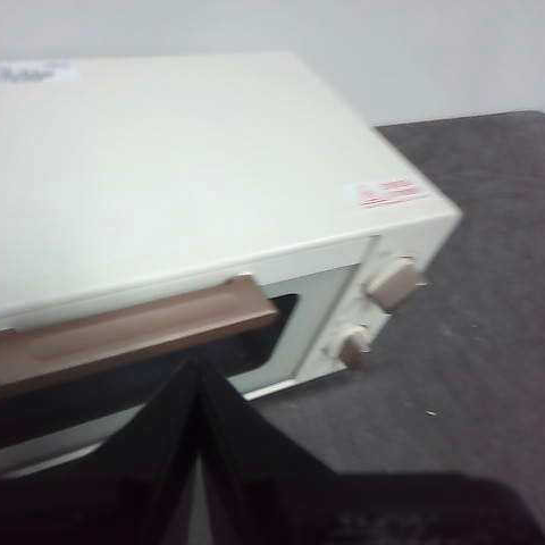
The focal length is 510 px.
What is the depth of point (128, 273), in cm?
23.5
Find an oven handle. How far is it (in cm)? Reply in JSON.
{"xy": [126, 335], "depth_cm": 22.7}
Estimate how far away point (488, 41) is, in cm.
74.5
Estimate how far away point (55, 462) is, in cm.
35.0
